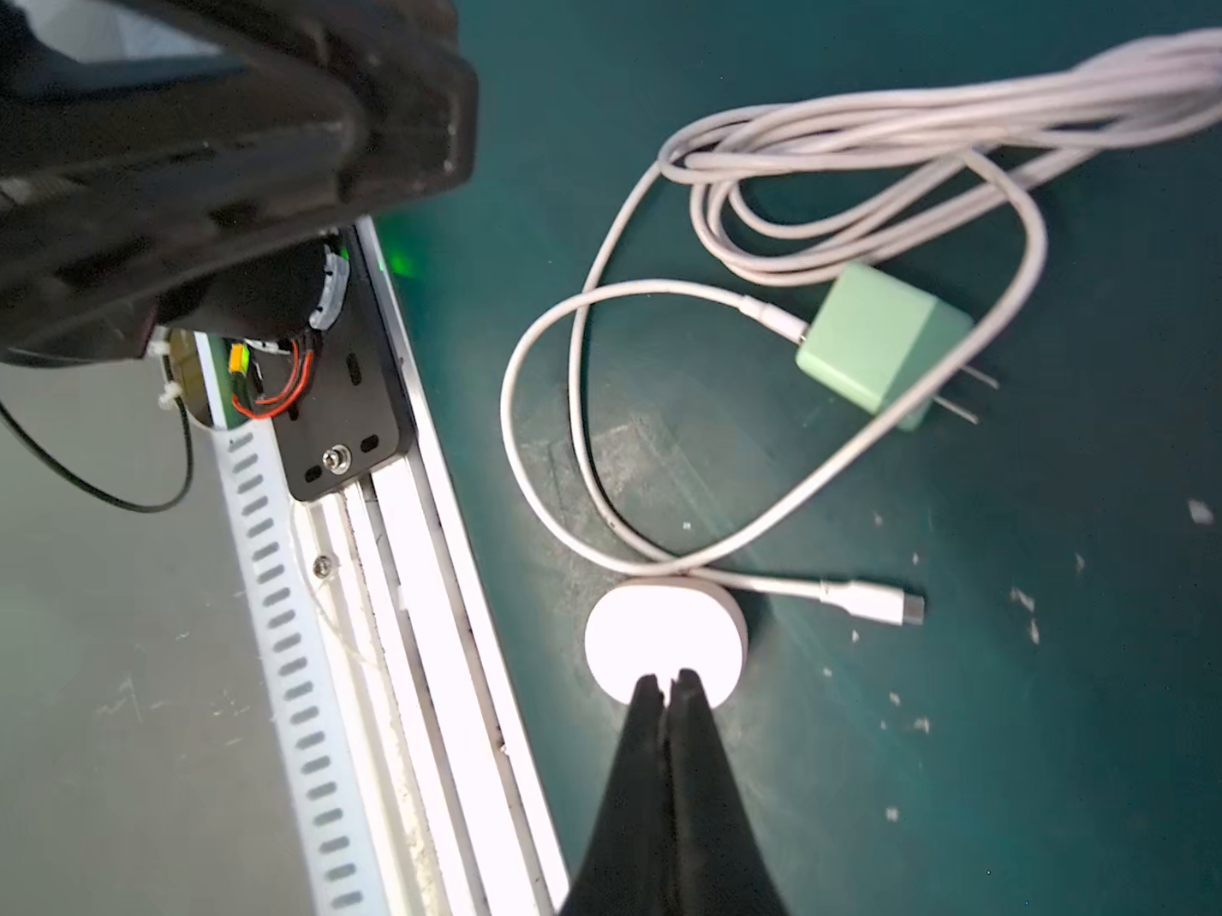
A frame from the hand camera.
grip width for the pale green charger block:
41 mm
